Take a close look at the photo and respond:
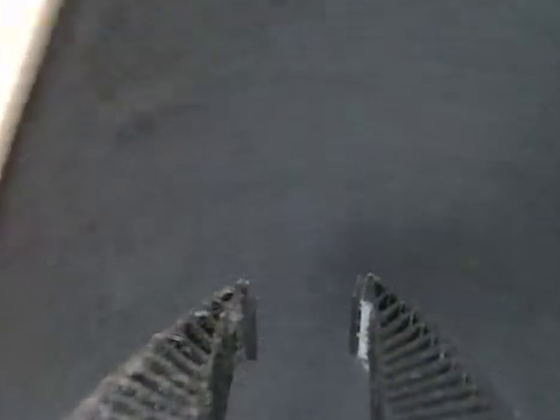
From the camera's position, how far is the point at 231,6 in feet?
0.564

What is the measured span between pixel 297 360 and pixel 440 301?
0.168ft

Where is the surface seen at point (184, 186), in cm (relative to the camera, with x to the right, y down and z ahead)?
(-3.0, -0.7, 17.3)

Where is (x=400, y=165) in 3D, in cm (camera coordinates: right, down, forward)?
(3.9, -1.5, 17.6)

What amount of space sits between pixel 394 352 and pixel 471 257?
86mm

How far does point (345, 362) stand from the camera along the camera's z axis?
0.579 ft

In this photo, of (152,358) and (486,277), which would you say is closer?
(152,358)

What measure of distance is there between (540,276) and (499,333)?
0.024 m

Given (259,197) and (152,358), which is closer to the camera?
(152,358)

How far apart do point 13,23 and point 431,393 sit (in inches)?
6.16

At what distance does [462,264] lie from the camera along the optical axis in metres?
0.178

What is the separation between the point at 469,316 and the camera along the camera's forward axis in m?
0.178

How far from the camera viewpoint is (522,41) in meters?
0.177

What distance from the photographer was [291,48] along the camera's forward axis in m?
0.173

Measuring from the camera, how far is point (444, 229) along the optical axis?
17.7 centimetres

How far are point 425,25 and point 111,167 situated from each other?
0.109 m

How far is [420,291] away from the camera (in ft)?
0.582

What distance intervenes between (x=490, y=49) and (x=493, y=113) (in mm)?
21

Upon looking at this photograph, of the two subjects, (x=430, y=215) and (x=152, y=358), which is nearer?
(x=152, y=358)

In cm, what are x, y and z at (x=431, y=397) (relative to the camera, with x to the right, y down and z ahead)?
(2.6, 3.2, 9.2)

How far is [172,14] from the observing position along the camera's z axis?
0.171 m
